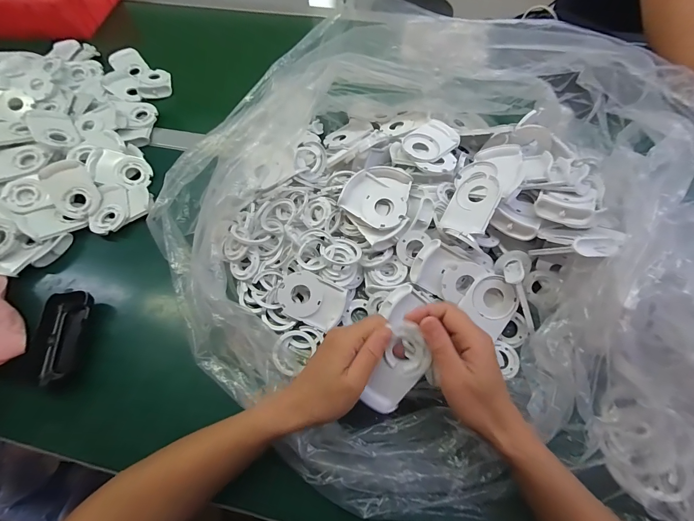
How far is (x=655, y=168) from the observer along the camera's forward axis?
1.052 feet

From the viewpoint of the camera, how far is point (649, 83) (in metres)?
0.362

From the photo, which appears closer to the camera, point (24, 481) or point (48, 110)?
point (48, 110)

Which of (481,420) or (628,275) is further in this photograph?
(628,275)

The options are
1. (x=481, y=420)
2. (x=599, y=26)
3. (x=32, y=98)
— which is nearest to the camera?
(x=481, y=420)

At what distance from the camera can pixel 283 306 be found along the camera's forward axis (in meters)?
0.386

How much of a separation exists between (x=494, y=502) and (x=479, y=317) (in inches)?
7.06

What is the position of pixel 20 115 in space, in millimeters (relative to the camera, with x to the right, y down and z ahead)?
(-521, -231, 514)

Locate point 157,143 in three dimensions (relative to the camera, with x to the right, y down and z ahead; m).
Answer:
(-0.341, -0.212, 0.581)

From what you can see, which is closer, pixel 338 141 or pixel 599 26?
pixel 338 141

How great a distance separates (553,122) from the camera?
1.485ft

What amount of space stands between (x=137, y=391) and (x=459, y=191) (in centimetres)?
45.2

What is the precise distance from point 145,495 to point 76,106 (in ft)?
2.070

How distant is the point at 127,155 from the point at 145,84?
7.99 inches

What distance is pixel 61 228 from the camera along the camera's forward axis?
450mm

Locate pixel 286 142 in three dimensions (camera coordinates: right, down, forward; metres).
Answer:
(-0.080, -0.156, 0.427)

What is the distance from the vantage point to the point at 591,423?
30.1 cm

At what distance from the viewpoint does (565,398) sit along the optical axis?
0.313m

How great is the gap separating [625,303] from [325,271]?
30.1 cm

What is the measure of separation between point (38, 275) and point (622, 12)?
1.057m

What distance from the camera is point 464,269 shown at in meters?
0.379

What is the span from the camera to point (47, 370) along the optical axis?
0.365m

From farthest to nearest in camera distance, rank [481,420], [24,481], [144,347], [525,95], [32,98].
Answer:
[24,481] → [32,98] → [525,95] → [144,347] → [481,420]
